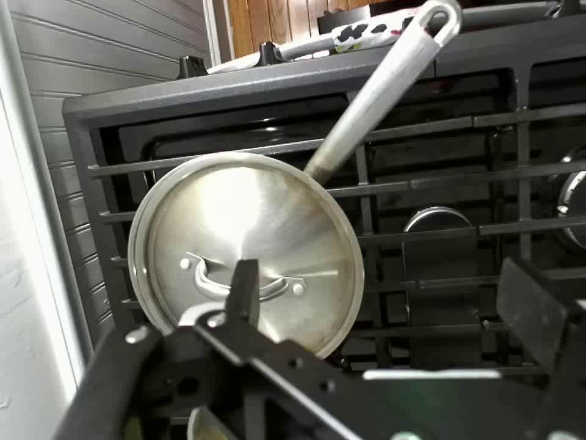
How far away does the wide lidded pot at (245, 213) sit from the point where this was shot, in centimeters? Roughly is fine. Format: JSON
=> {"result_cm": 36}
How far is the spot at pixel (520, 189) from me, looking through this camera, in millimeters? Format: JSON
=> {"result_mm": 415}
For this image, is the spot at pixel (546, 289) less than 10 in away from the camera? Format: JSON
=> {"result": true}
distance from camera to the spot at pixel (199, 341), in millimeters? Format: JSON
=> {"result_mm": 110}
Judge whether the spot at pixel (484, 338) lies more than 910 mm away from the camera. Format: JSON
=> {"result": false}
